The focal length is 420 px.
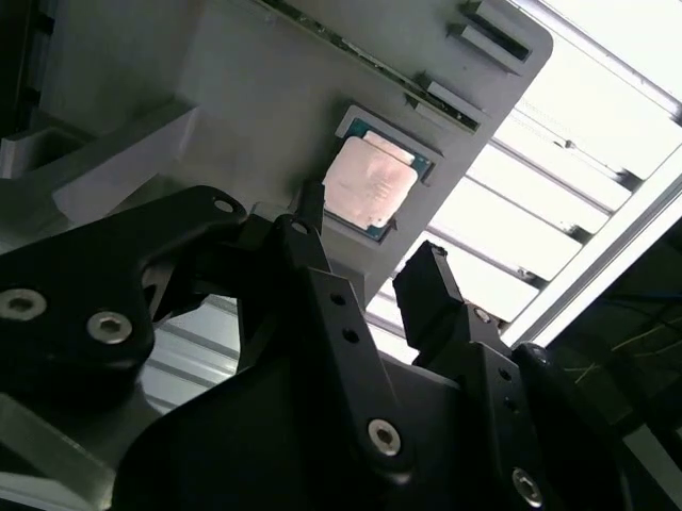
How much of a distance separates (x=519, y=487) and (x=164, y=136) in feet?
0.623

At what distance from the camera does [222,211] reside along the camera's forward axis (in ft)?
0.349

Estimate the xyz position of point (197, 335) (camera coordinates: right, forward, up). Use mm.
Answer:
(-103, 306, -60)

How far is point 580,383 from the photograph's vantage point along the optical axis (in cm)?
140.9

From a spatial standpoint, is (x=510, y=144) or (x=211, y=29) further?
(x=510, y=144)

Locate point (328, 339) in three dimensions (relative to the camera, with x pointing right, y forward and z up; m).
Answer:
(-0.002, 0.075, -0.015)

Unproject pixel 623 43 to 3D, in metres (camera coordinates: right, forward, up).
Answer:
(0.141, 0.207, 0.105)

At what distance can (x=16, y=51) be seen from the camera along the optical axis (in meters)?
0.200

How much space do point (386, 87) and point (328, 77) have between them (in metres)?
0.030

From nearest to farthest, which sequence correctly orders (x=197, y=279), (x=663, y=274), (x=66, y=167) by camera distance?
1. (x=197, y=279)
2. (x=66, y=167)
3. (x=663, y=274)

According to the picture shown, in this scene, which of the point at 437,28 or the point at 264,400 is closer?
the point at 264,400

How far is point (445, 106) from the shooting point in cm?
19.8

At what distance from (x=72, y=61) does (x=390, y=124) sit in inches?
6.47

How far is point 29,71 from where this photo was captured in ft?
0.695

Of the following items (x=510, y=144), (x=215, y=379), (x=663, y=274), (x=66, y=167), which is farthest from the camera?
(x=663, y=274)

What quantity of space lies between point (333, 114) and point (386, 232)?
71 mm

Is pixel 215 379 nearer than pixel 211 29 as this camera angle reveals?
No

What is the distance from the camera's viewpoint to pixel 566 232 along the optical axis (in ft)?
0.853

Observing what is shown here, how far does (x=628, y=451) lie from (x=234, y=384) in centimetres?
8.3

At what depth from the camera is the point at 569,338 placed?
4.280 feet

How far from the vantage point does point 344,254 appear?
261 millimetres

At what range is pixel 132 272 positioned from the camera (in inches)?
2.94

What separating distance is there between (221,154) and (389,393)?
19.4 centimetres
